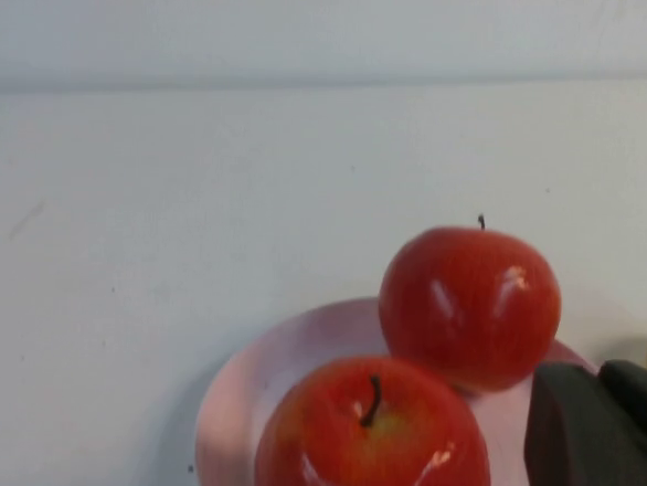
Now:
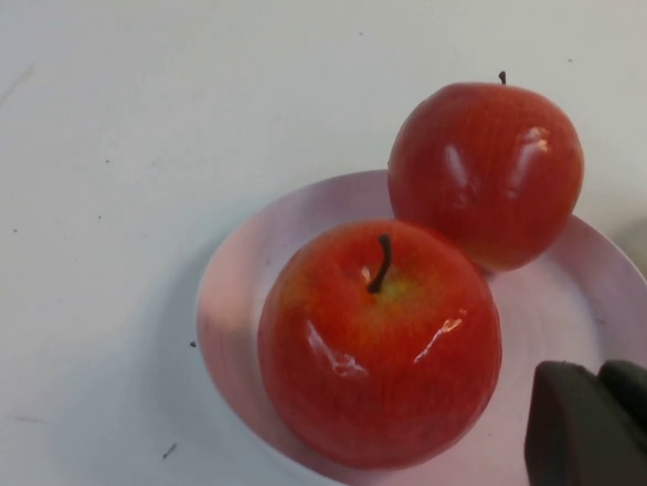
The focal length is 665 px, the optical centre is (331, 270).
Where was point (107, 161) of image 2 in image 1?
[114, 287]
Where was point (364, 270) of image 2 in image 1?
[357, 405]
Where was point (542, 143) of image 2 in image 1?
[520, 280]
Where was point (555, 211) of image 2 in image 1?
[535, 341]
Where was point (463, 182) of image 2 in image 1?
[449, 315]
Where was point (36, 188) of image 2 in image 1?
[45, 313]
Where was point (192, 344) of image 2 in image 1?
[190, 468]
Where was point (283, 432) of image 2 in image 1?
out of view
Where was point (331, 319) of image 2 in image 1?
[326, 453]
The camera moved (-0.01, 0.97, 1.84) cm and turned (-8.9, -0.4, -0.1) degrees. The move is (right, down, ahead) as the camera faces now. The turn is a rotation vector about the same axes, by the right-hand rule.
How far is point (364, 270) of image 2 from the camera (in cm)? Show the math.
Match in image 1: (357, 405)
Lens distortion: small
With the camera's turn undone = (357, 405) rotated by (8.9, 0.4, 0.1) degrees = (361, 300)
Disparity in y = 300 - 270 = 30 px
Pixels from centre = 300 - 270 = 30 px
Depth = (focal length × move down - pixels from centre × move ahead) / disparity = (665 × 0.97 - 30 × 1.84) / 30 = (645.05 - 55.2) / 30 = 589.85 / 30 = 19.7 cm
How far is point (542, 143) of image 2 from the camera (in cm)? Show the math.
Match in image 1: (520, 280)
Lens distortion: small
With the camera's turn undone = (520, 280) rotated by (8.9, 0.4, 0.1) degrees = (527, 176)
Disparity in y = 176 - 143 = 33 px
Pixels from centre = 176 - 270 = -94 px
Depth = (focal length × move down - pixels from centre × move ahead) / disparity = (665 × 0.97 - (-94) × 1.84) / 33 = (645.05 - (-172.96)) / 33 = 818.01 / 33 = 24.8 cm
